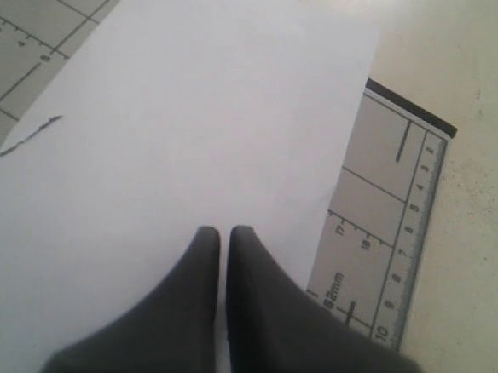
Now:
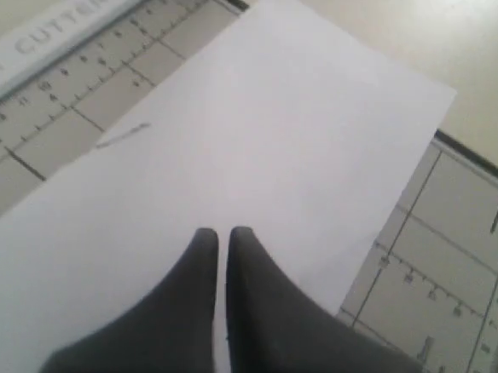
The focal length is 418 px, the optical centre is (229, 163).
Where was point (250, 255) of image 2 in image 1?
on the gripper
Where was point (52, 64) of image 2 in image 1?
out of view
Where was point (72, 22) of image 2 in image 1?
out of view
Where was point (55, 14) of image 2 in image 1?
out of view
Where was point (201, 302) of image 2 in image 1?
on the gripper
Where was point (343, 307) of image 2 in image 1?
hidden
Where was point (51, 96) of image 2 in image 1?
out of view
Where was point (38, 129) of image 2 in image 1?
out of view
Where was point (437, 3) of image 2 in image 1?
out of view
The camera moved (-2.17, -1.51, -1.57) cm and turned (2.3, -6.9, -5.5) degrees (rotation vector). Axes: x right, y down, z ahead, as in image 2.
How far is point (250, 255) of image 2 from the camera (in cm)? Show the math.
Match in image 1: it moves with the camera, so can't triangulate
Estimated depth ≈ 9.8 cm
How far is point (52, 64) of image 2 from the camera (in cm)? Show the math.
Match in image 1: out of view, so can't triangulate
Estimated depth ≈ 17.1 cm
